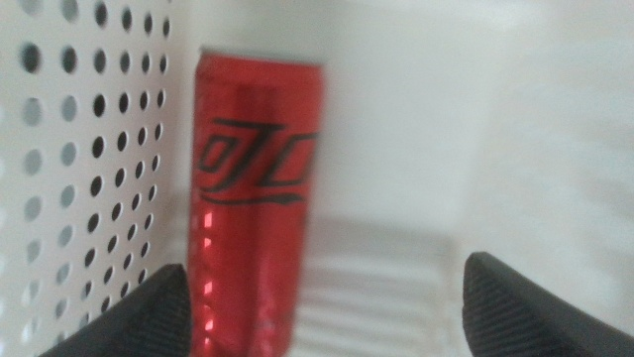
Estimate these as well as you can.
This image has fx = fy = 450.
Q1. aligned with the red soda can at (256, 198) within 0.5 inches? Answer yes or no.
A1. no

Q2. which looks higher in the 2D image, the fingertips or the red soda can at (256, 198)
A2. the red soda can at (256, 198)

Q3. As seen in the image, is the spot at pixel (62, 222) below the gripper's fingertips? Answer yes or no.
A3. no

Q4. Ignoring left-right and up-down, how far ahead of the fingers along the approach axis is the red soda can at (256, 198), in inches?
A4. roughly 3.3 inches

